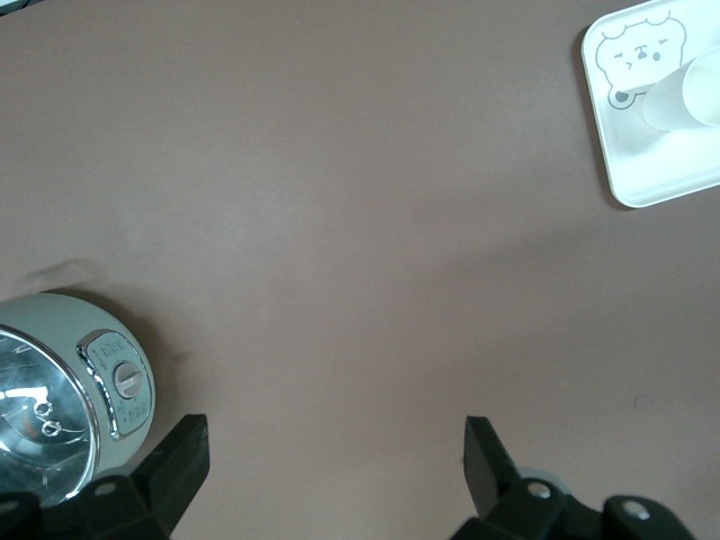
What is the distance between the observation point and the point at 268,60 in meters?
0.505

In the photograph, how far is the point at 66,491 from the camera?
0.488 m

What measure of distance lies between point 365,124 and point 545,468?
50.1 centimetres

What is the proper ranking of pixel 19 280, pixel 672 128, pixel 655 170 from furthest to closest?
1. pixel 19 280
2. pixel 655 170
3. pixel 672 128

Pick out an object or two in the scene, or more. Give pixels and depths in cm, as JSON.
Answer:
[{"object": "cup", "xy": [685, 99], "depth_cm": 42.6}]

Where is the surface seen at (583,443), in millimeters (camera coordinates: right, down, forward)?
(289, 223, 570)

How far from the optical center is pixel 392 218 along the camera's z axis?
0.530m

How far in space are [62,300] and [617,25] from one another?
70.9 centimetres

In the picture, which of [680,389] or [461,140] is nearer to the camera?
[461,140]

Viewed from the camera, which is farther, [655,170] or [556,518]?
[655,170]

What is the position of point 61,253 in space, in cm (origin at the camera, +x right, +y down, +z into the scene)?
(-38.0, -2.7, 54.3)

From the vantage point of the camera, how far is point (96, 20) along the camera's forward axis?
19.74 inches

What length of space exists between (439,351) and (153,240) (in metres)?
0.384

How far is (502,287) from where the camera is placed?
0.540 metres

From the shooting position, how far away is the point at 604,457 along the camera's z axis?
572 millimetres

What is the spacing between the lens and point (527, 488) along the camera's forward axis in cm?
10.7

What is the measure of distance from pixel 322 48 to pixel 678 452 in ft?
2.238

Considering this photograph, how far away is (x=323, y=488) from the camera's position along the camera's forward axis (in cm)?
58.5
